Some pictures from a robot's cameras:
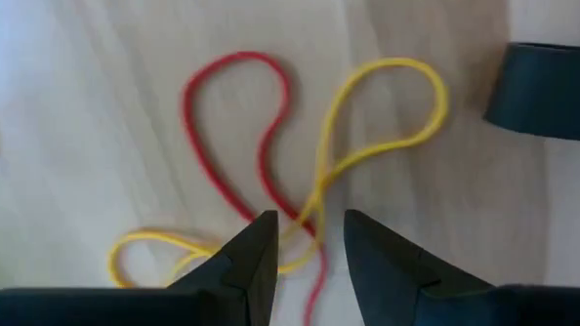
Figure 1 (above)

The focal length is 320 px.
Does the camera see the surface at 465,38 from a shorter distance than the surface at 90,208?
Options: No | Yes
Yes
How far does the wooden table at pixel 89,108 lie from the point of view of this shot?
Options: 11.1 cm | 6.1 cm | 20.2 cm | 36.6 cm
11.1 cm
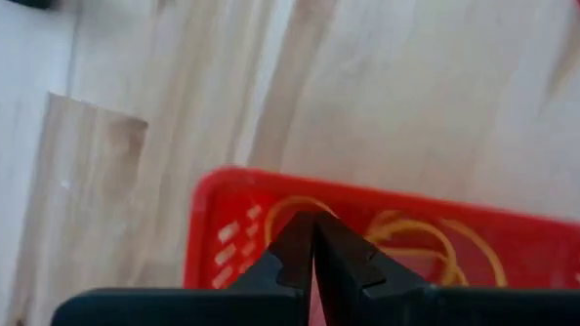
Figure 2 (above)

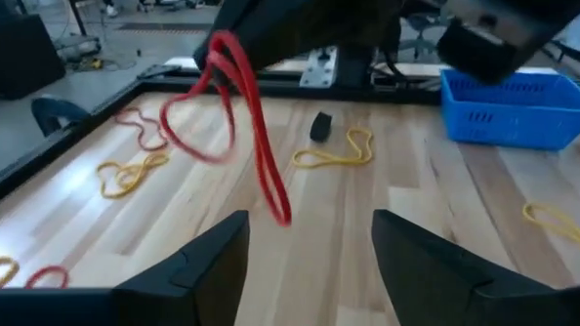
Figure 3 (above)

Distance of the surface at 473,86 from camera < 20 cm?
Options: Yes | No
No
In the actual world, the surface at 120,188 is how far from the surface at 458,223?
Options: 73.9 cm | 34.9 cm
34.9 cm
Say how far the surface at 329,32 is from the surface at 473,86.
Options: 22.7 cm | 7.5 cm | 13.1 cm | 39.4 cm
39.4 cm
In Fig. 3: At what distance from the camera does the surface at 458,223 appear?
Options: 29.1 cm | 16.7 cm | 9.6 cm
29.1 cm
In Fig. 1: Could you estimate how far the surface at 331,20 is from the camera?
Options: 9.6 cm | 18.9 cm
9.6 cm
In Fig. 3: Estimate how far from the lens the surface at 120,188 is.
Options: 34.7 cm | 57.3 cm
34.7 cm
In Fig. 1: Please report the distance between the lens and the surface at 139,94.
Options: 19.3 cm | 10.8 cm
10.8 cm
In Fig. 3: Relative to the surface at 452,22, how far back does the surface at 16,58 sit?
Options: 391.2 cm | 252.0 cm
252.0 cm
